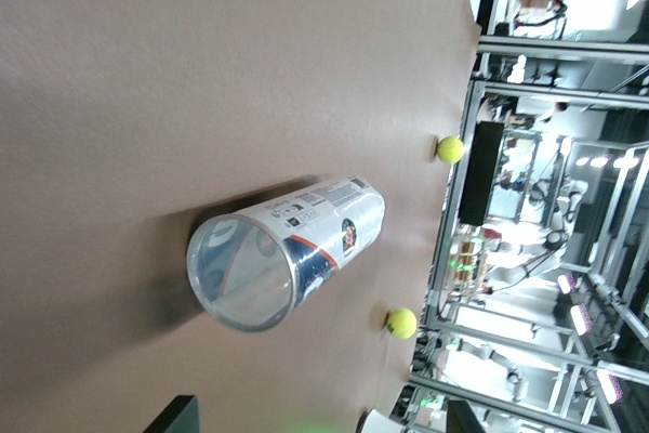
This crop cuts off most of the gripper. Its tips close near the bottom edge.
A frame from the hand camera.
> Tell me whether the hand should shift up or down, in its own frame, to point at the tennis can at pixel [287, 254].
Up.
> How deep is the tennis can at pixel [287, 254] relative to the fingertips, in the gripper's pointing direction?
3.6 in.
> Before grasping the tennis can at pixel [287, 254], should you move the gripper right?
No.
